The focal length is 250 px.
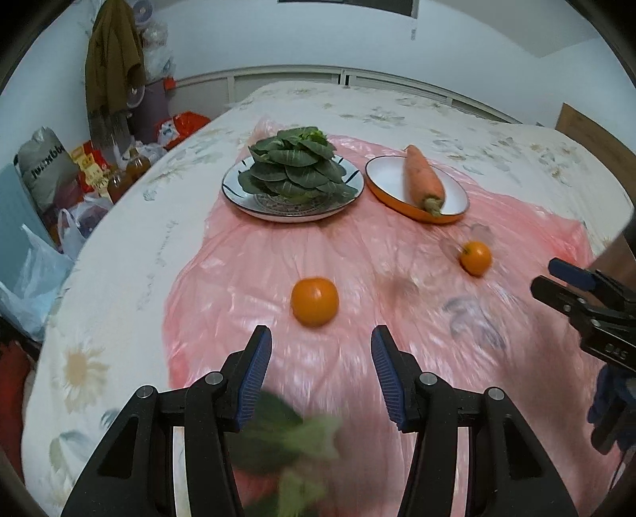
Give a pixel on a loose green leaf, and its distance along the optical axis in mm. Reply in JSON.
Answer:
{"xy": [286, 440], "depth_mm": 127}

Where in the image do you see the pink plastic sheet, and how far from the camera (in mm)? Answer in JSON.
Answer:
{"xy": [357, 247], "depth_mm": 251}

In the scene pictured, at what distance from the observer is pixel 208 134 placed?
0.484 meters

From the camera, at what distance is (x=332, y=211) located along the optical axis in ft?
0.864

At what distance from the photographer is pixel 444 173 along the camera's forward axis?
372 millimetres

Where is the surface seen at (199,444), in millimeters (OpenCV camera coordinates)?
(-31, 46, 46)

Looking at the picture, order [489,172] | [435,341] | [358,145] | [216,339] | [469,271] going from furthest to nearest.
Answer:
1. [489,172]
2. [358,145]
3. [469,271]
4. [435,341]
5. [216,339]

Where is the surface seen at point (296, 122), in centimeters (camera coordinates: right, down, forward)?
(-5.5, -34.9, 50.9)

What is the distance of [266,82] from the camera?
1.338 m

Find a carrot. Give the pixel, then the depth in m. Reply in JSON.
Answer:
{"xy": [423, 180], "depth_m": 0.287}

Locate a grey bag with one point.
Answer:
(59,187)

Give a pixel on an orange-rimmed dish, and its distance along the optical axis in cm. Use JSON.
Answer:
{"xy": [451, 198], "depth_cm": 32.8}

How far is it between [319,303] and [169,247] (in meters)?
0.188

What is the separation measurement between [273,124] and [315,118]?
0.159 metres

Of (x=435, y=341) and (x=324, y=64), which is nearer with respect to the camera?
(x=435, y=341)

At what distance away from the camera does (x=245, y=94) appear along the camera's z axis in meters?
1.394

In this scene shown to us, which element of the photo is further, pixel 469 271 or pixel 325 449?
pixel 469 271

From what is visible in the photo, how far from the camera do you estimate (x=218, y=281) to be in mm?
200

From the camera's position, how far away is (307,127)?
0.270 m

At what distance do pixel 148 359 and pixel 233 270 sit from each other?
0.113 meters

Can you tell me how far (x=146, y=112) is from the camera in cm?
111.4

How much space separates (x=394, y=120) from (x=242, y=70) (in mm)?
1374
